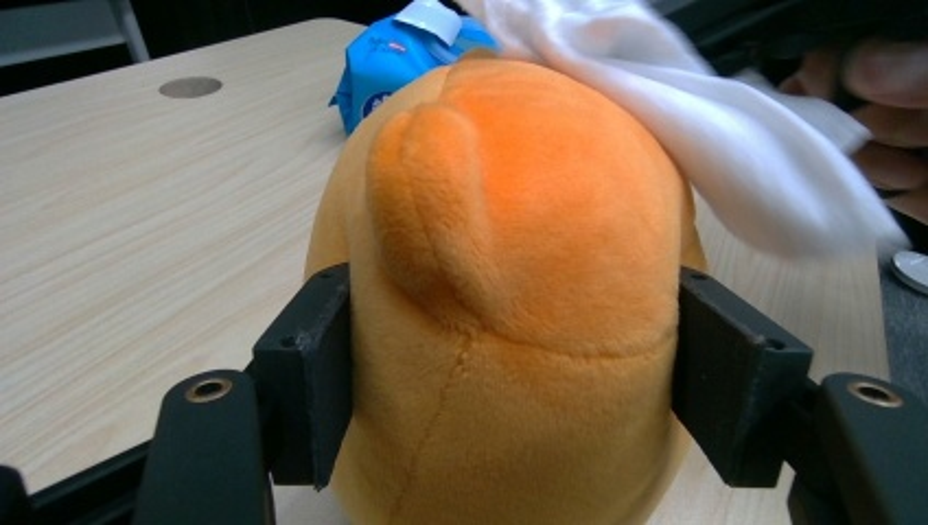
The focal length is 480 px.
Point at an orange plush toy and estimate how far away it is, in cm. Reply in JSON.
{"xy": [504, 217], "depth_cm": 7.0}
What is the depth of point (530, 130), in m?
0.075
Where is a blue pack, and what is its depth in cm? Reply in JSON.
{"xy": [421, 38], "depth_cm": 32.2}
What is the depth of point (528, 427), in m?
0.072
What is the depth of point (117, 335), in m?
0.204
